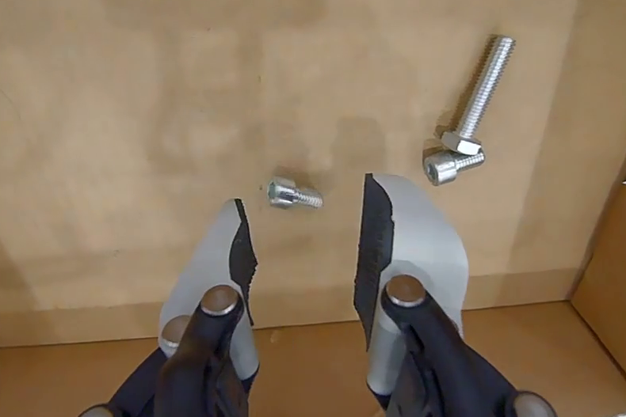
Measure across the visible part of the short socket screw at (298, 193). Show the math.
Real size ~ 2.1 cm
Endpoints: (267, 191), (322, 196)
Size in the image = sqrt((322 - 267)**2 + (196 - 191)**2) = 55 px
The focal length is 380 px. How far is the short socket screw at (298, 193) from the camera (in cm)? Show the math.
Depth = focal length * real size / size in the image = 380 * 2.1 / 55 = 14.5 cm
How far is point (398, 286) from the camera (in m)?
0.089
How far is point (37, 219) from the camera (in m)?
0.151
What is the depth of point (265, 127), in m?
0.137
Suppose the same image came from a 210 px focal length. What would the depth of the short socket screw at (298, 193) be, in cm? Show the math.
Depth = focal length * real size / size in the image = 210 * 2.1 / 55 = 8.0 cm
